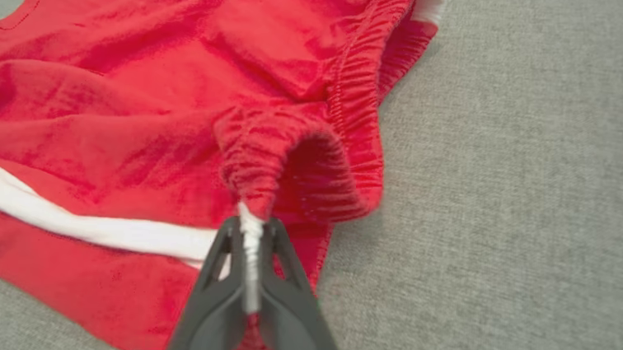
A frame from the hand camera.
1. Can you tell me whether the spot at pixel (136, 231) or the spot at pixel (25, 157) is closer to the camera?
spot at pixel (136, 231)
2. At what distance from the camera does the spot at pixel (161, 274) appear (inches)?
4.9
3. Between the spot at pixel (25, 157) and the spot at pixel (136, 231), what's the distance (inches)?
3.0
4. What is the distance between the camera and the spot at pixel (60, 319) (inches)?
5.1
